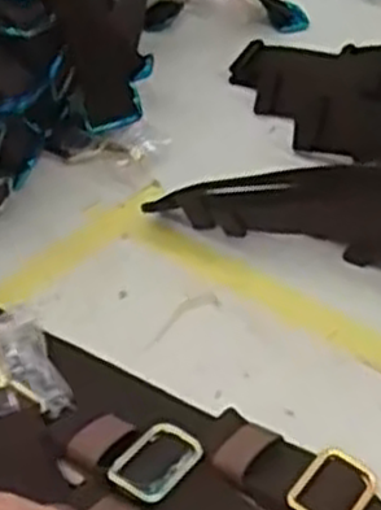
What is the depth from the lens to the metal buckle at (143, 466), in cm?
45.6
